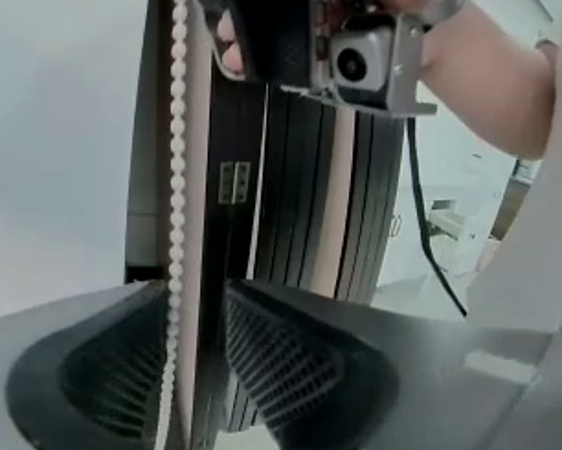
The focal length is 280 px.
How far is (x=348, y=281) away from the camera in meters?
0.670

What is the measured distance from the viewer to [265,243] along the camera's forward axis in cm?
51.5

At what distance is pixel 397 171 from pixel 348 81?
1.582 ft

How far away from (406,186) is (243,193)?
1210 millimetres

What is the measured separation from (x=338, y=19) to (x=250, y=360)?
0.575 feet

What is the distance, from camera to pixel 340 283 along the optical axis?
66.2 cm

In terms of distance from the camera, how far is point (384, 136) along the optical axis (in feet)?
1.725

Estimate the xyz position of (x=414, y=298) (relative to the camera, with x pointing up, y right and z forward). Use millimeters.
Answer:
(-538, 949, 2065)

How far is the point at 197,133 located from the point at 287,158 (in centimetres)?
20.6

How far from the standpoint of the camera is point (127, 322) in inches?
3.11

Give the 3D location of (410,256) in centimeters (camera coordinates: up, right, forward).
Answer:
(-20.0, 75.9, 170.9)

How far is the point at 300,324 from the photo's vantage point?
0.084 meters

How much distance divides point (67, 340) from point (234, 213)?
0.269 metres

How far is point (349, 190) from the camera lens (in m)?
0.546

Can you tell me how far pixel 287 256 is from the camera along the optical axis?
1.823ft

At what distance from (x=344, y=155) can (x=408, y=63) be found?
36.8cm

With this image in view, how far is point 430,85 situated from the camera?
18.2cm

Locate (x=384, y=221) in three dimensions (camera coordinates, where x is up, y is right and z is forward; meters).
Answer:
(0.003, 0.226, 0.634)
